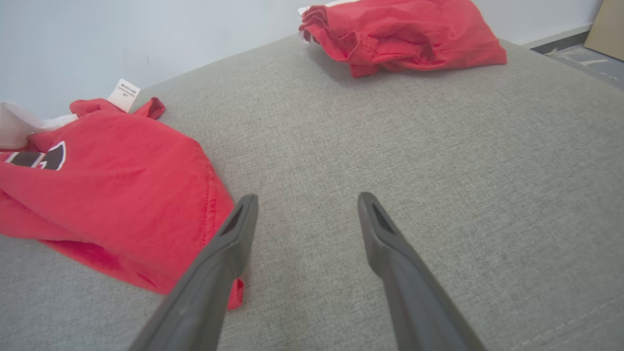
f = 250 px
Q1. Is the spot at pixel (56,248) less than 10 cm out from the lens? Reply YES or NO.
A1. NO

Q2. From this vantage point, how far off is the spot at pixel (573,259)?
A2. approximately 11.2 cm

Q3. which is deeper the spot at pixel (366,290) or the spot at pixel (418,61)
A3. the spot at pixel (418,61)

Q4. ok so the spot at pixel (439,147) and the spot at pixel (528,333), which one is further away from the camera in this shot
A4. the spot at pixel (439,147)

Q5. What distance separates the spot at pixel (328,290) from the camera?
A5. approximately 12.3 cm

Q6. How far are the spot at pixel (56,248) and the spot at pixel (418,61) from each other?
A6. approximately 30.9 cm

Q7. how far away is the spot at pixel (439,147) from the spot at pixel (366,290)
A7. approximately 10.7 cm

